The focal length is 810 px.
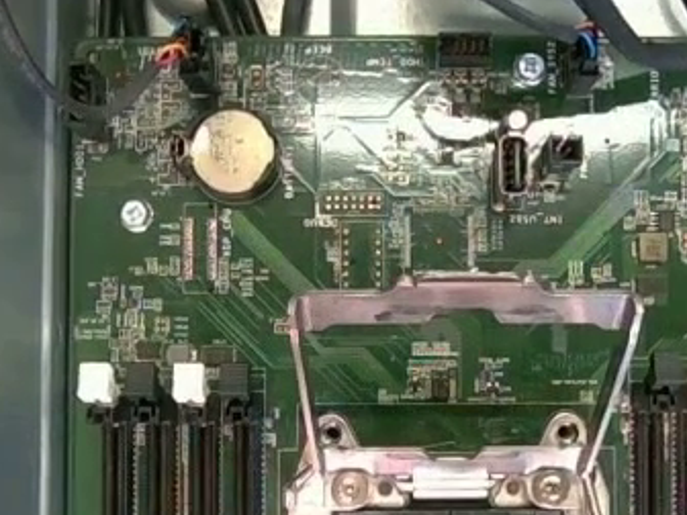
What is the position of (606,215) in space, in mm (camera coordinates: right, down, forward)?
(64, -10, 195)

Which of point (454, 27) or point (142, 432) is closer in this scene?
point (142, 432)

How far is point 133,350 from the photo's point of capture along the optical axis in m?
0.20

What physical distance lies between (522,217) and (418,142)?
31 mm

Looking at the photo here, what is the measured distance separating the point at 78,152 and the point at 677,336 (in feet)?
0.50

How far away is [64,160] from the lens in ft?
0.67

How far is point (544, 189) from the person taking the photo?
0.20m

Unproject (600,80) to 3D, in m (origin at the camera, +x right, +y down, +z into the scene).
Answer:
(0.063, -0.043, 0.200)

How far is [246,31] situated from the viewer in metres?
0.22

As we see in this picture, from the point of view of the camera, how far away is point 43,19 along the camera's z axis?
200mm

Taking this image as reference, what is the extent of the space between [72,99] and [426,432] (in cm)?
11.3

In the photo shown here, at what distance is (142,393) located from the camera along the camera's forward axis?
17.8cm

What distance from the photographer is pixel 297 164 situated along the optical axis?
0.20m

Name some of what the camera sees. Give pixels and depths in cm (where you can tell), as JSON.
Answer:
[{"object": "thin steel load plate", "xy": [463, 293]}, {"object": "green motherboard", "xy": [371, 166], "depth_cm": 20.0}]

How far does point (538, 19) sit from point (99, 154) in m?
0.11

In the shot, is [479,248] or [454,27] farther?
[454,27]

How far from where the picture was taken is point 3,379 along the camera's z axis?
173mm

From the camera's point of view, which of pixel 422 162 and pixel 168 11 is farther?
pixel 168 11
